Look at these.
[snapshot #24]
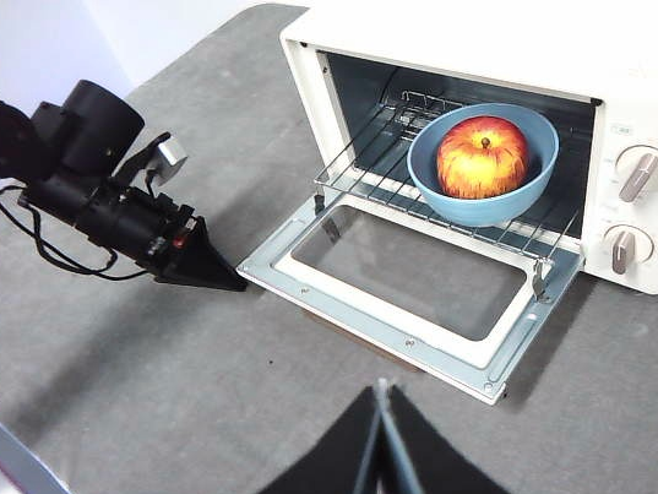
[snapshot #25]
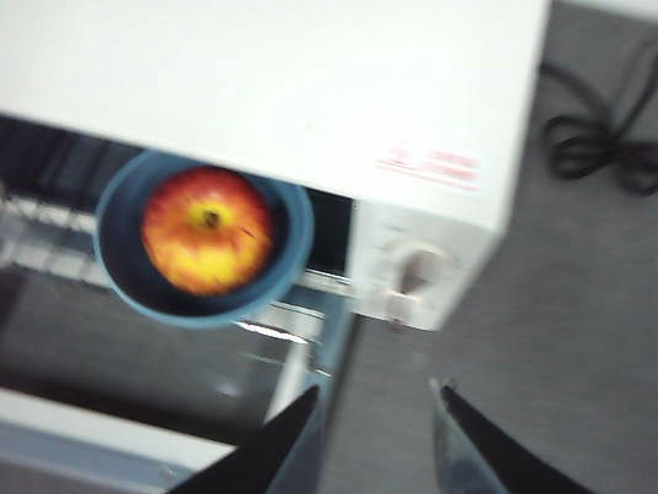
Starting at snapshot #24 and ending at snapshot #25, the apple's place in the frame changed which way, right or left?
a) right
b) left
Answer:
b
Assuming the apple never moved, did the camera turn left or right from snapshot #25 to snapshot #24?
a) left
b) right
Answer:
a
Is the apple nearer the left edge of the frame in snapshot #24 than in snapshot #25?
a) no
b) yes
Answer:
a
